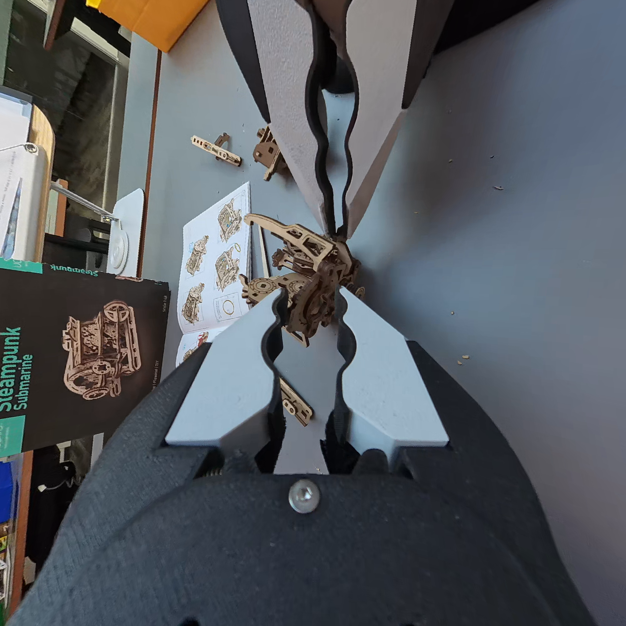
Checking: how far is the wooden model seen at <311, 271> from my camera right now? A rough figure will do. 16cm.
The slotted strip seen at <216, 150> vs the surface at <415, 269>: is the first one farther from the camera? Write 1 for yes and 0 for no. 1
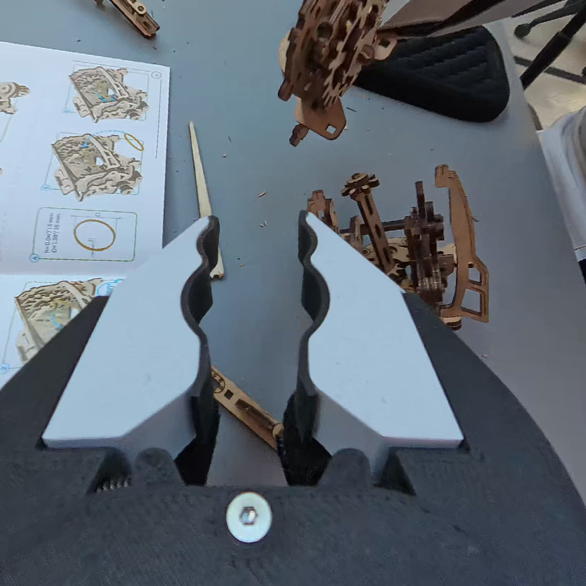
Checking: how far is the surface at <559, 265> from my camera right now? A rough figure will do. 28cm.
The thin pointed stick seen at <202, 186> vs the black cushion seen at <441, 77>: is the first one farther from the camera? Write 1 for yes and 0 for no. 0
